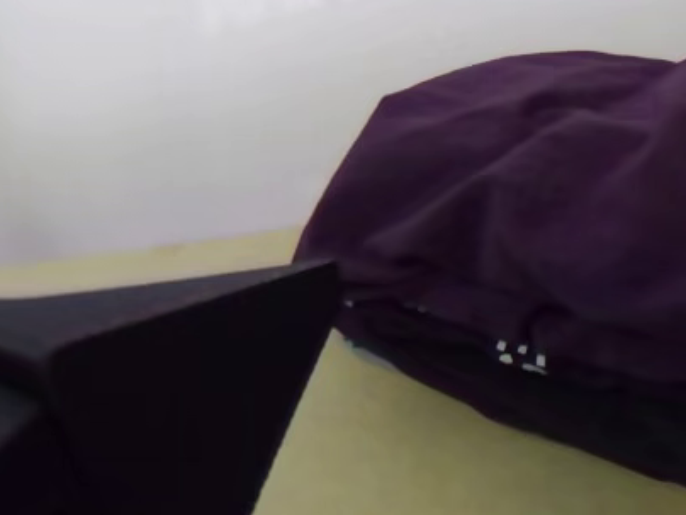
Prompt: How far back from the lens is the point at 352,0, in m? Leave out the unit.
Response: 0.603

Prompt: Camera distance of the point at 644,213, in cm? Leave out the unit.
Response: 16.8

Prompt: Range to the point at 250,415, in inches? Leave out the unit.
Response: 3.3

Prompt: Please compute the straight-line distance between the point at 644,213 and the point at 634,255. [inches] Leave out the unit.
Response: 0.6

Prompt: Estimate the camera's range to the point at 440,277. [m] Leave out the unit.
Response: 0.236

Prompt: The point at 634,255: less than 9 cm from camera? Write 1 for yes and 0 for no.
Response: 0

